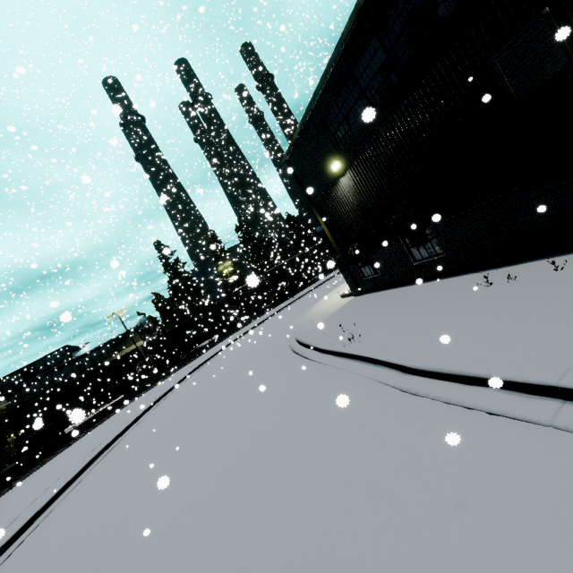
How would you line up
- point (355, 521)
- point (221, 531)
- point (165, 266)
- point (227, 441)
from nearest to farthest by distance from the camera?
point (355, 521)
point (221, 531)
point (227, 441)
point (165, 266)

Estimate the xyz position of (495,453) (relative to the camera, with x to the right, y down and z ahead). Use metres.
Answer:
(2.32, 1.85, 3.18)

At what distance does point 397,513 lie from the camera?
123 inches

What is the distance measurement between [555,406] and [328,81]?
1066 centimetres

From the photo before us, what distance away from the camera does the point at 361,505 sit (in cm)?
346

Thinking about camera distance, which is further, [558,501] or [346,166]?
[346,166]

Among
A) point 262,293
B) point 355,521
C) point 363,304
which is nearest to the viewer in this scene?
point 355,521

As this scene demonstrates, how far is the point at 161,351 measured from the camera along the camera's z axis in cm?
3569

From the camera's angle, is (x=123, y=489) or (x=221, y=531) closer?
(x=221, y=531)

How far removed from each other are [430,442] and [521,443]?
39.9 inches

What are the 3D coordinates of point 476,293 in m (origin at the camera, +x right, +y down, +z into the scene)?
(4.60, 0.16, 6.93)

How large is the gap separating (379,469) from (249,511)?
2.16 m

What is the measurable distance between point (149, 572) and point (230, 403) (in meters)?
5.80

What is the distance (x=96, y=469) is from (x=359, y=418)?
12.0 meters

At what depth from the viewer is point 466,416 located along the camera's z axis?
3896 mm

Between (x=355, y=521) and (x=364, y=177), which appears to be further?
(x=364, y=177)

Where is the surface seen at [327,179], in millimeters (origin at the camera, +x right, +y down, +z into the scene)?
(1764, -4633, 12406)

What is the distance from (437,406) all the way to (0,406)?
173 feet

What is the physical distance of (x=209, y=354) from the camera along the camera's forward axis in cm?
2755

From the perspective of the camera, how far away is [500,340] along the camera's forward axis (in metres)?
4.61

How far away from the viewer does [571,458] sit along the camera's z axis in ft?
8.97

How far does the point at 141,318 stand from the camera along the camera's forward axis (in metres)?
50.8

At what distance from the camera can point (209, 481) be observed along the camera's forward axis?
5.91m
